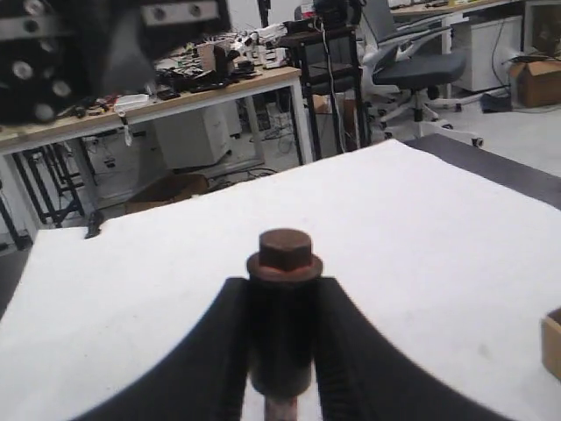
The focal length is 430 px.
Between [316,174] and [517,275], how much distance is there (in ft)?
1.207

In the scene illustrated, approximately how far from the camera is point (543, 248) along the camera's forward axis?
0.406 meters

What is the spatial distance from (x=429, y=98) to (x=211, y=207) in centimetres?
241.7

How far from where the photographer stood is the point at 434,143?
0.722 m

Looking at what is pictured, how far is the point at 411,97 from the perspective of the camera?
283.1 cm

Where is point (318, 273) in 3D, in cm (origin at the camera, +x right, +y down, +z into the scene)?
(1.0, 2.1, 10.9)

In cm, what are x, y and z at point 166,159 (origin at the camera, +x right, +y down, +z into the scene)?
(-88.9, -24.8, 335.4)

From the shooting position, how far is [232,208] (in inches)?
25.37

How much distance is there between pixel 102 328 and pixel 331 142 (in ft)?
7.340

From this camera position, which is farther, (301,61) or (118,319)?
(301,61)

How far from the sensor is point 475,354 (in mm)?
312

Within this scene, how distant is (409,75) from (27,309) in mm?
2369

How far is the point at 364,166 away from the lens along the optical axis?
0.690 metres

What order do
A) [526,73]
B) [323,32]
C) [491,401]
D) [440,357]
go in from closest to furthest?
1. [491,401]
2. [440,357]
3. [323,32]
4. [526,73]

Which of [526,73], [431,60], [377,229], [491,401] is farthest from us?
[526,73]

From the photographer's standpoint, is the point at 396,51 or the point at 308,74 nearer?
the point at 308,74

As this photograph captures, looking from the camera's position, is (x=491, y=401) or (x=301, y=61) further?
(x=301, y=61)

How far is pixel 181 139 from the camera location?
325.5cm

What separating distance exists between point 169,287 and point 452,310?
0.960ft

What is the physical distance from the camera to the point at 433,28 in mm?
2953

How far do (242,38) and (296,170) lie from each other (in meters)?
1.482

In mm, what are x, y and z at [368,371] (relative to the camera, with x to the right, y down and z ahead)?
(15, 31, 73)

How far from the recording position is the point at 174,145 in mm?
3289
